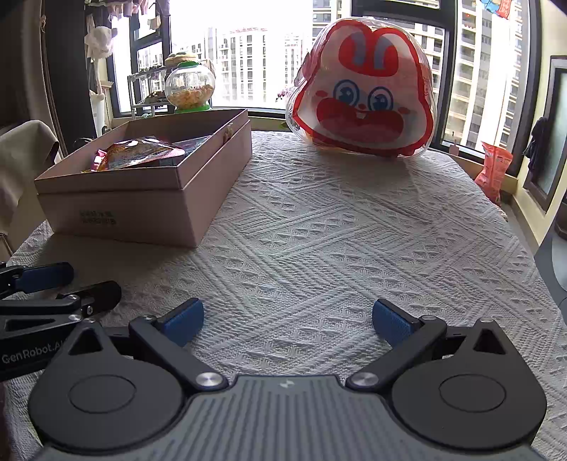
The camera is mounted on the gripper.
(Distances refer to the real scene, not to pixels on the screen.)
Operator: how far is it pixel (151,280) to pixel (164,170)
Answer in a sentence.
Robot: A string stretched from pixel (151,280) to pixel (164,170) would measure 3.0 inches.
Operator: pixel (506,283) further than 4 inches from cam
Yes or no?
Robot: yes
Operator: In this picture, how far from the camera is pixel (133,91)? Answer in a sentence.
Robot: From the viewpoint of this photo, pixel (133,91) is 89.6 inches away.
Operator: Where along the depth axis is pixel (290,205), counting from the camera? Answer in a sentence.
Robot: The image puts pixel (290,205) at a depth of 9.5 inches.
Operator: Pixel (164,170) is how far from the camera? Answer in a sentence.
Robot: In camera coordinates, pixel (164,170) has a depth of 6.1 inches.
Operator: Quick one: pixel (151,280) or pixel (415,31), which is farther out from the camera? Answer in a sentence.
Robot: Of the two, pixel (415,31) and pixel (151,280), the farther is pixel (415,31).
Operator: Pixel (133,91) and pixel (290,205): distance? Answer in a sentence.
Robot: The real-world distance between pixel (133,91) and pixel (290,205) is approximately 124.0 inches.
